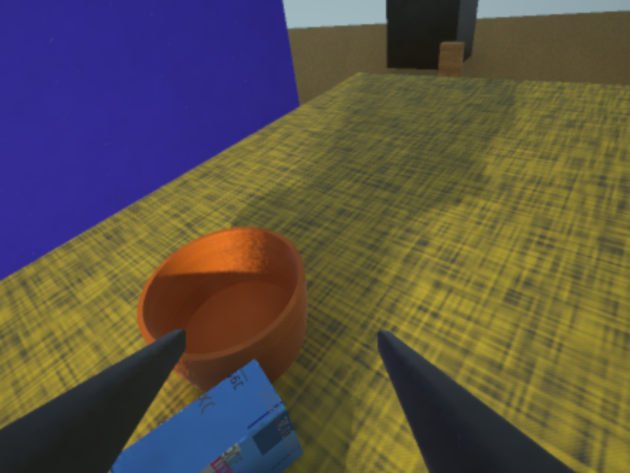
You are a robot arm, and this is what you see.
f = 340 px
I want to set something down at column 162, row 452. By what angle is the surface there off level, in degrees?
0°.
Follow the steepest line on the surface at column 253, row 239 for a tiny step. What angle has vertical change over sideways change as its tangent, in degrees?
87°.
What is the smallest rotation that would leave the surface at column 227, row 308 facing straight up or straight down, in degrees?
0°.
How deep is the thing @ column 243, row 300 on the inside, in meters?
0.058 m.
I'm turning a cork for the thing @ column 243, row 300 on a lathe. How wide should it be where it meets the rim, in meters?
0.114 m.
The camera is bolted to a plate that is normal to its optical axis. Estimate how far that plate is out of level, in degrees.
49°.
